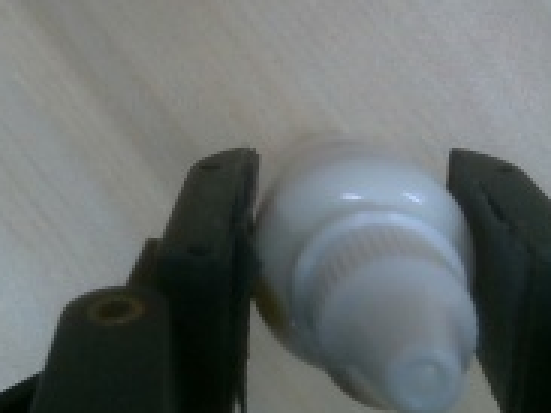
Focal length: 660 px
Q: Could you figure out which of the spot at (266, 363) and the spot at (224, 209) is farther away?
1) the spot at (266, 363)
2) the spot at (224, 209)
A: 1) the spot at (266, 363)
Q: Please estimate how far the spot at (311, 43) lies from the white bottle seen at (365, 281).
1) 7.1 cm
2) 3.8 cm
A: 1) 7.1 cm
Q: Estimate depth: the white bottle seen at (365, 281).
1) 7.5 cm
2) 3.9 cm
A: 1) 7.5 cm
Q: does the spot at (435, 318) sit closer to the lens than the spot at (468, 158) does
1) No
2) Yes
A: 2) Yes
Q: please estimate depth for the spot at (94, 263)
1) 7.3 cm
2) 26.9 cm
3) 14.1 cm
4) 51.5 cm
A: 3) 14.1 cm
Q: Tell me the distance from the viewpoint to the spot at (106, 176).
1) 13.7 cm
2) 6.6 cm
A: 1) 13.7 cm
